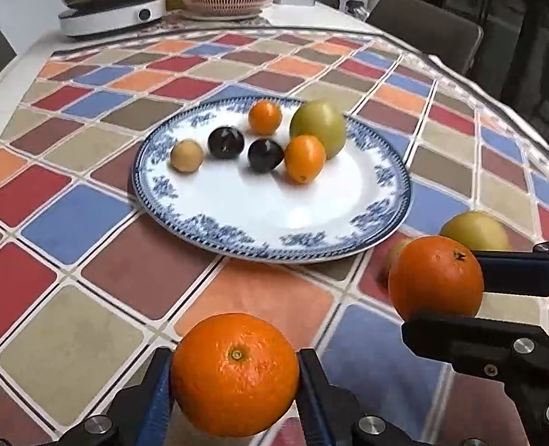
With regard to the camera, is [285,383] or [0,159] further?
[0,159]

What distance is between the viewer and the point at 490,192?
1.011 ft

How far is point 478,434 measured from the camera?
5.70 inches

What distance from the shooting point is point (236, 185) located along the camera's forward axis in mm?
263

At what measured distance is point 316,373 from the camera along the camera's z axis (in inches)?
3.92

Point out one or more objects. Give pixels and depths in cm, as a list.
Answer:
- white cooker (113, 2): 59.5 cm

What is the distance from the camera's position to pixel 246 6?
0.68 metres

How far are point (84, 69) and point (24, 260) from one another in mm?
400

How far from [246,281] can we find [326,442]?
0.14m

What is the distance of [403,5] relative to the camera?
791 millimetres

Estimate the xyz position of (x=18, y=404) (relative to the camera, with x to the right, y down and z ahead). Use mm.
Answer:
(-130, 90, 131)

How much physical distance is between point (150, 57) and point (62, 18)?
32.6 centimetres

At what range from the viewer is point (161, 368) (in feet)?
0.32

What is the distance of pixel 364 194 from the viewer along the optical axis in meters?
0.27

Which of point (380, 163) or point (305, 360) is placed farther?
point (380, 163)

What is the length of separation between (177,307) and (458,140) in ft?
1.18

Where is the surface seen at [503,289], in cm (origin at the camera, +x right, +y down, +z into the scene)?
(10.1, 2.5, 13.3)

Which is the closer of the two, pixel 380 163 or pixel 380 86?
pixel 380 163
